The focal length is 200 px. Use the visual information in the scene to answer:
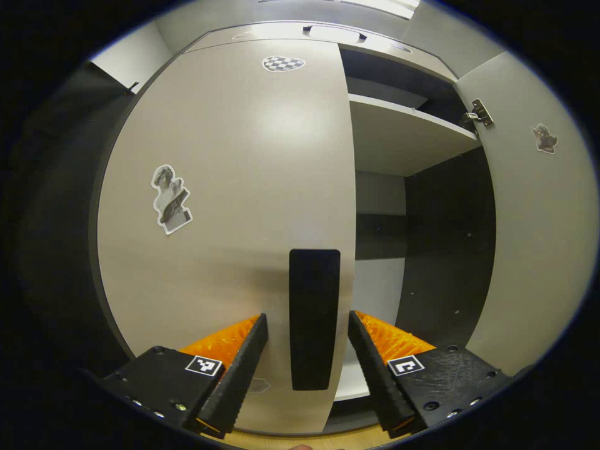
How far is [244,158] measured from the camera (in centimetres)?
14.0

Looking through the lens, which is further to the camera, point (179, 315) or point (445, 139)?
point (445, 139)

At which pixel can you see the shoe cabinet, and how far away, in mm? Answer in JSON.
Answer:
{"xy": [407, 131], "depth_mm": 212}

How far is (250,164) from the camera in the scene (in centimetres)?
14.0

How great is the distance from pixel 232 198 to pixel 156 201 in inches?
2.80

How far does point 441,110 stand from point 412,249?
36.5 centimetres

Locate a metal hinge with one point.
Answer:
[480,113]

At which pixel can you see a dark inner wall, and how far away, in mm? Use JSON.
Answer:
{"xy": [445, 244], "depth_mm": 300}

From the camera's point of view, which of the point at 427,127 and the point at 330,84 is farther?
the point at 427,127

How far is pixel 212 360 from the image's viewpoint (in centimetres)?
7.0

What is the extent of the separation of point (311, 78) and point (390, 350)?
26.0 cm

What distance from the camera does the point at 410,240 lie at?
1.395ft

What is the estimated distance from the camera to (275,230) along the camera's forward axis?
5.45 inches

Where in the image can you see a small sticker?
(544,138)

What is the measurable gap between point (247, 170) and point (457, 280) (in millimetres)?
373

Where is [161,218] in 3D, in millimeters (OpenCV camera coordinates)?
(-113, -6, 133)

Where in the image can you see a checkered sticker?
(282, 63)

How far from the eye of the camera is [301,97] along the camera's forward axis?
14.7 centimetres

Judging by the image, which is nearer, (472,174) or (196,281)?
(196,281)

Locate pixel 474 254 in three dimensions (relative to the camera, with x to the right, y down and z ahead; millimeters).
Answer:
(277, 53, 222)

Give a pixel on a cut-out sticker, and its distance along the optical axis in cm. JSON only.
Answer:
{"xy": [170, 199], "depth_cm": 13.4}

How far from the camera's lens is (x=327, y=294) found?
0.351 feet

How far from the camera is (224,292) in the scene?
133mm
